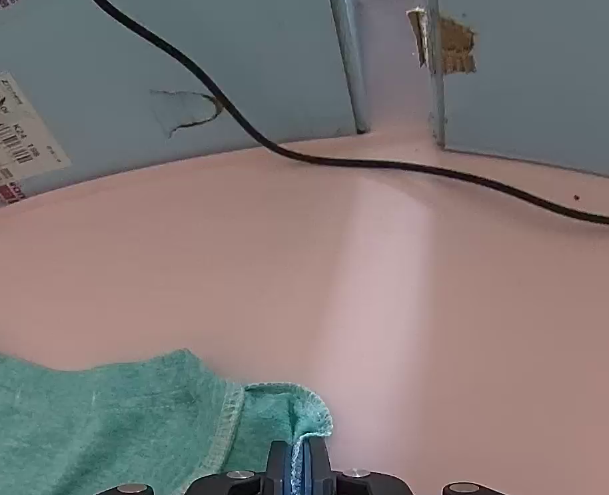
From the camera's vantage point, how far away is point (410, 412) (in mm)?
166

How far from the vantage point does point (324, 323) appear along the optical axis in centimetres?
19.5

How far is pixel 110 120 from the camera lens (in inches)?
9.69

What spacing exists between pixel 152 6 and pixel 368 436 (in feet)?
0.643

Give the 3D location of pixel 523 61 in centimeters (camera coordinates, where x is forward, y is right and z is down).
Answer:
(17.7, 8.7, -7.8)

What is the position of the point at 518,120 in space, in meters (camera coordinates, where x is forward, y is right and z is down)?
(0.202, 0.094, -0.059)

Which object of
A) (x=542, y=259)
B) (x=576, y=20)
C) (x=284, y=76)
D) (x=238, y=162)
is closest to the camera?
(x=576, y=20)

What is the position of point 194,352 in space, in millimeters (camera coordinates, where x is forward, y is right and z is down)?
(199, -46, 43)

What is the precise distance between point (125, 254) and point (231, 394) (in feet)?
0.378

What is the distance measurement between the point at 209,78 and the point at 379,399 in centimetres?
15.8

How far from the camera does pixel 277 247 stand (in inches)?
8.72

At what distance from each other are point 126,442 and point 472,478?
0.133 meters

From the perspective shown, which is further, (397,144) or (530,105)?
(397,144)

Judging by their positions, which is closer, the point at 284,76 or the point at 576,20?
the point at 576,20

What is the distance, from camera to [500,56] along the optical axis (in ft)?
0.592

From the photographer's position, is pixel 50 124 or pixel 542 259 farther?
pixel 50 124

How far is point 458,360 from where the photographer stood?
17.4 centimetres

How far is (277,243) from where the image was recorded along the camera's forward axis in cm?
22.3

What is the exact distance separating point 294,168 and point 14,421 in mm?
183

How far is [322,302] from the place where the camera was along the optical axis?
0.200m

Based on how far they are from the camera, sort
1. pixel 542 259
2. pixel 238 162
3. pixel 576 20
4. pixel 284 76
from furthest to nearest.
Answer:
pixel 238 162, pixel 284 76, pixel 542 259, pixel 576 20

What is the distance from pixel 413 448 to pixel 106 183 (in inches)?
8.67

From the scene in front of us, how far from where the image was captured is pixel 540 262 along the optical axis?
0.190 meters
